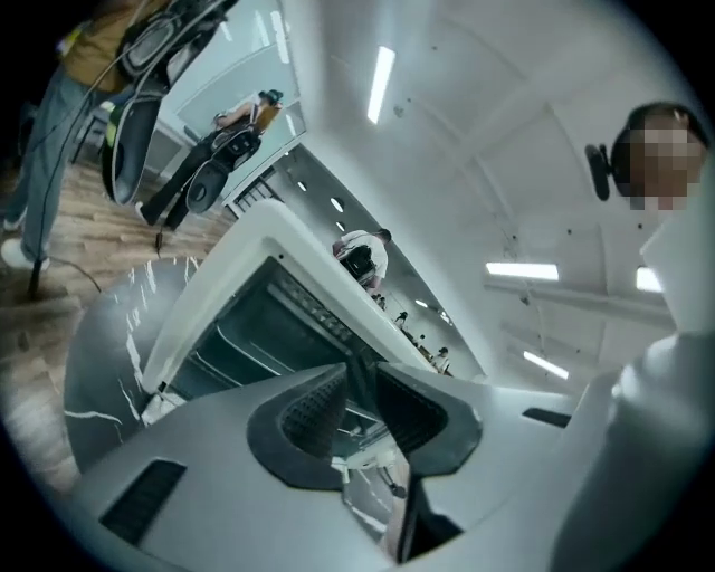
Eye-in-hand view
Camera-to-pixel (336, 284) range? 0.11 metres
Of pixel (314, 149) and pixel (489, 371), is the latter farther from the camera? yes
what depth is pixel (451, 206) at 2.99 metres
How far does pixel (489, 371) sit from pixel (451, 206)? 5.58 metres
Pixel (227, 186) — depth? 2.47 metres
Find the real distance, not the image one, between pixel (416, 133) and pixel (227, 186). 3.66 metres
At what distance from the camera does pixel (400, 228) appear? 3.32 metres
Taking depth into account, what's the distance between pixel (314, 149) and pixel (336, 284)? 4.00 metres
